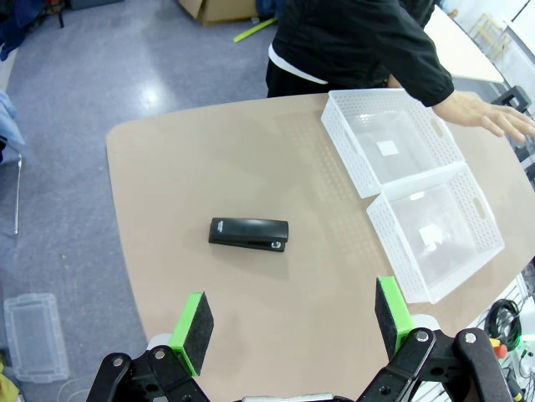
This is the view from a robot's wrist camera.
* **the black stapler actual length:** 0.113 m.
* **the black stapler camera depth:** 0.427 m.
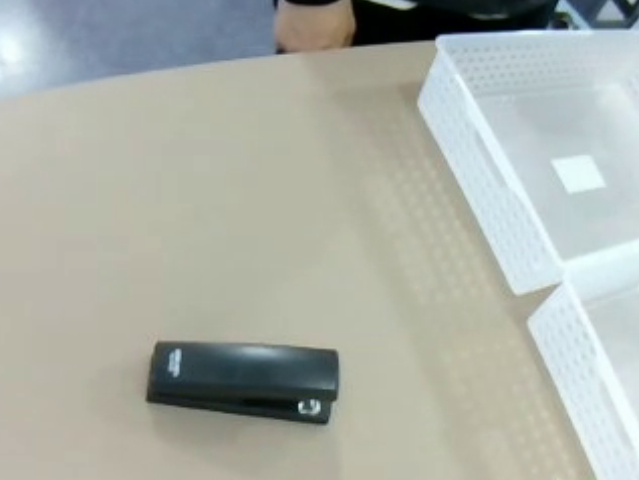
* **the black stapler camera depth:** 0.426 m.
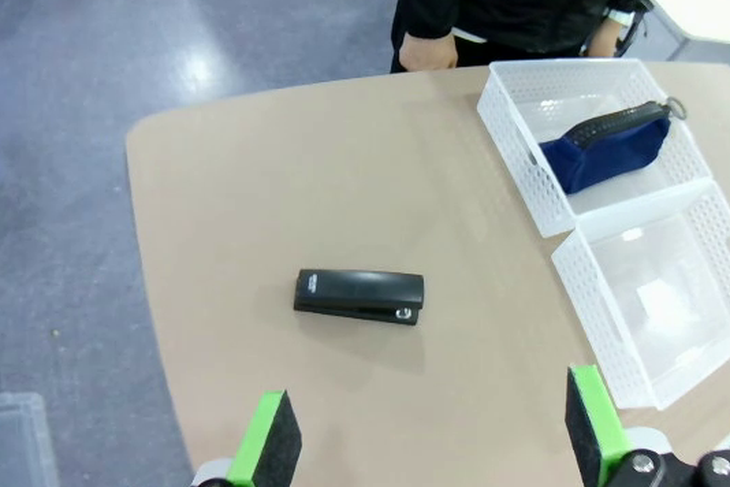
* **the blue pouch camera depth:** 0.568 m.
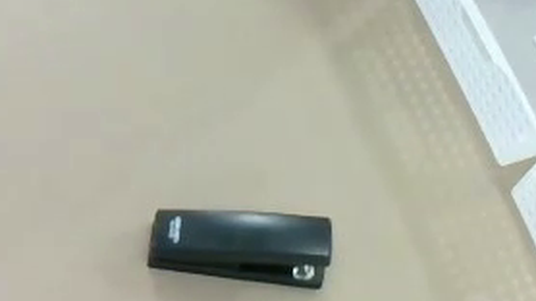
* **the black stapler camera depth:** 0.427 m.
